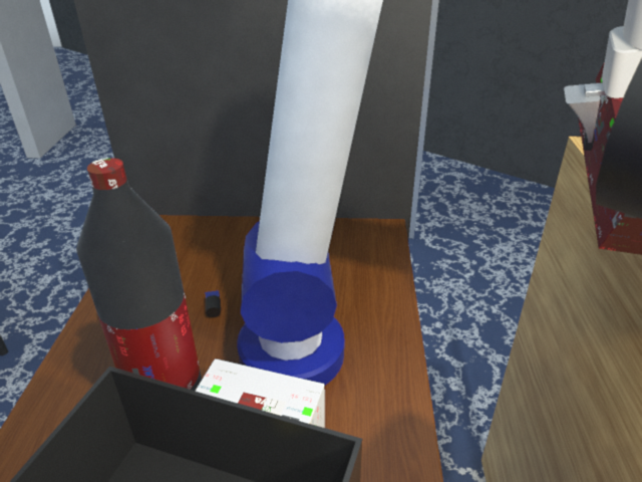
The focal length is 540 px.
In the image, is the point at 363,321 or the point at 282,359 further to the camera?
the point at 363,321

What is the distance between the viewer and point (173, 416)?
1.761 feet

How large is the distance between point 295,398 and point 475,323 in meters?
1.392

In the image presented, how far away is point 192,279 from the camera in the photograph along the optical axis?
2.737 ft

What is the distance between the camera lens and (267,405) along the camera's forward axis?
1.793ft

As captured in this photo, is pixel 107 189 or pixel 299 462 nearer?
pixel 107 189

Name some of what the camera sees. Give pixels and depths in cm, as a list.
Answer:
- bottle (135, 281): 49.5 cm
- plug (213, 303): 75.7 cm

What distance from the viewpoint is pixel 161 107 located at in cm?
87.2

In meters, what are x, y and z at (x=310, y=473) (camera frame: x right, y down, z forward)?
(-0.010, 0.222, 0.511)

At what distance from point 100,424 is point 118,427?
0.034 m

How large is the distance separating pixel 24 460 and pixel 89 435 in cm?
13.1

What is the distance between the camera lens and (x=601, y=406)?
2.485 feet

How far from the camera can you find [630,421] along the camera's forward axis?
0.680 m

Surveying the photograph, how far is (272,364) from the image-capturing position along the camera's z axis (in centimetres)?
64.4

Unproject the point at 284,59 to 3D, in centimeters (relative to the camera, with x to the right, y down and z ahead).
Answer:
(-3.2, -16.0, 47.2)

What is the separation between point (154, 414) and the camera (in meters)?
0.546

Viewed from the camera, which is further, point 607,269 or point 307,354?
point 607,269

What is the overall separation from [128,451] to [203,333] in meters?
0.189
